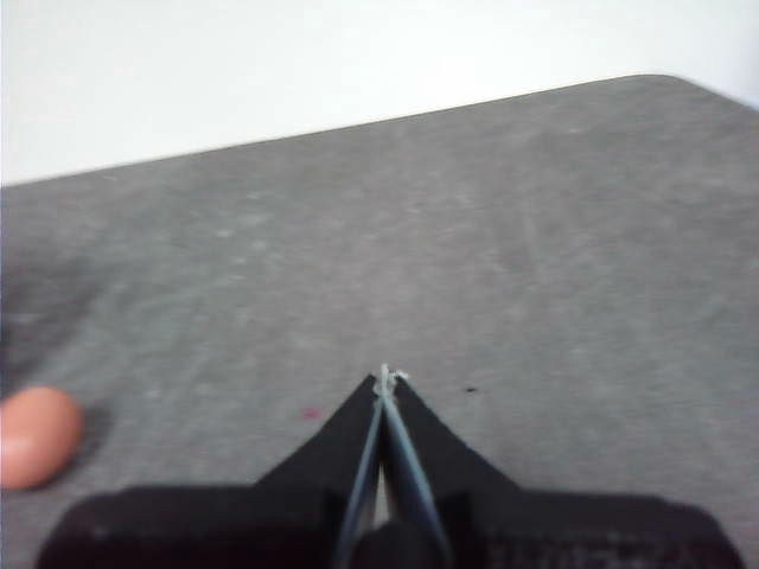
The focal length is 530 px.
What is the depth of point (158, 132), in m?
0.71
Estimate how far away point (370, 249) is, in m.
0.44
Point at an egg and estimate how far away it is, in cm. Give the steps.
Position in the image: (36, 438)
Edges: (42, 387), (42, 483)
Size in pixels = 483 − 387 = 96 px
Real size ≈ 5.1 cm
Distance from the camera = focal length × real size ÷ size in pixels = 530 × 5.1 ÷ 96 = 28.2 cm
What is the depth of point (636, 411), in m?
0.26
